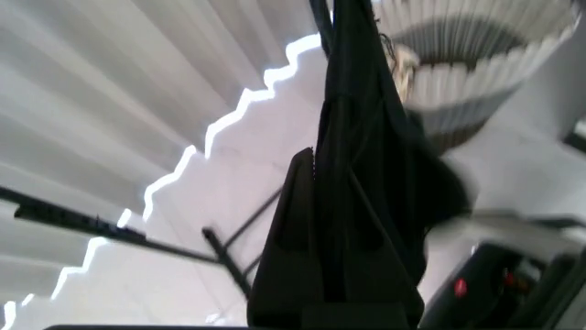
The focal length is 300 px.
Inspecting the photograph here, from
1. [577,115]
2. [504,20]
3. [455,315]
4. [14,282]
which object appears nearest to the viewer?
[455,315]

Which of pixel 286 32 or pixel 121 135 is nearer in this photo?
pixel 121 135

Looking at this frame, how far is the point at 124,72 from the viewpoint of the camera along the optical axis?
1.024 metres

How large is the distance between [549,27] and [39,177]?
61.98 inches

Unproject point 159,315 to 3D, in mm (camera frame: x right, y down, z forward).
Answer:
(-493, 572, 1137)

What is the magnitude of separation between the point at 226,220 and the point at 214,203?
103 millimetres

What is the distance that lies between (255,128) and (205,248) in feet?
1.834

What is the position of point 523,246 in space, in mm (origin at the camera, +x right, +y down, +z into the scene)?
(516, 175, 648)

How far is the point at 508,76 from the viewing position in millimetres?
702

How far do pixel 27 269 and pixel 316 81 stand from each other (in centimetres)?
144.7

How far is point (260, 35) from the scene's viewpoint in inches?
50.38

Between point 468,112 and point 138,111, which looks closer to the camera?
point 468,112

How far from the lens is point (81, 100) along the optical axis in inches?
38.71

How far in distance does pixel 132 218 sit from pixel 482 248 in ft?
4.396

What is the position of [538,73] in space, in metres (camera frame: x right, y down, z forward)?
(0.886, -0.328, 1.041)

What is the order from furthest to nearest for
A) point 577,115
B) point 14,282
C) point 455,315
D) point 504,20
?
point 14,282, point 577,115, point 504,20, point 455,315

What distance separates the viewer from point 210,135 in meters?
1.409

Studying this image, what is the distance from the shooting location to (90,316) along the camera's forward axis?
1.225 meters

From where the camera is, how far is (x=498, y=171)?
0.954 meters

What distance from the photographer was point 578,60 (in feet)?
3.335

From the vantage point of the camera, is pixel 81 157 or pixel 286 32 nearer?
pixel 81 157

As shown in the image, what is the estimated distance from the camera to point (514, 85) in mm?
746

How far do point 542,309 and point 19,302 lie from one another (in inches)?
72.10
